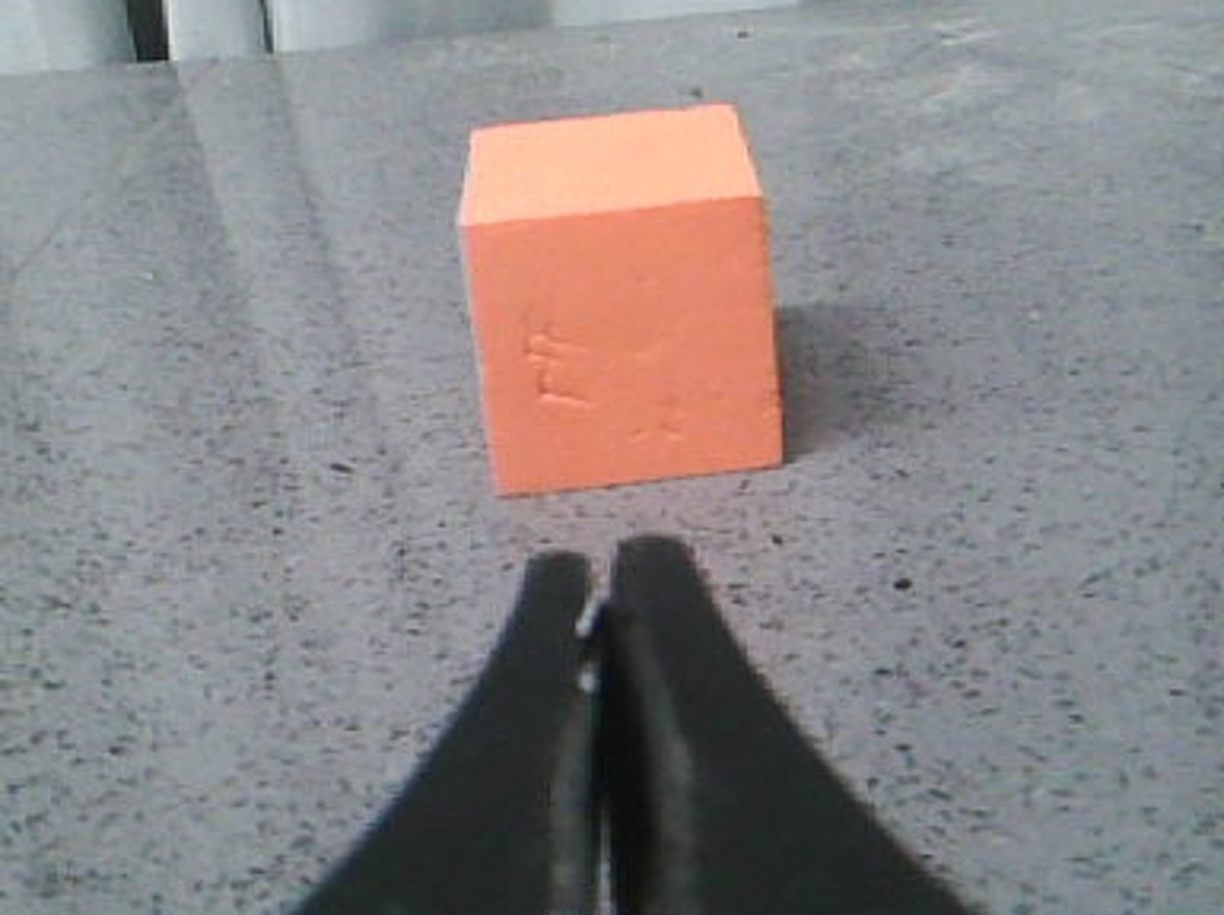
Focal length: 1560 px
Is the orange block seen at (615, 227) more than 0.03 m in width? yes
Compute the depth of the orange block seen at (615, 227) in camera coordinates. 0.301 m
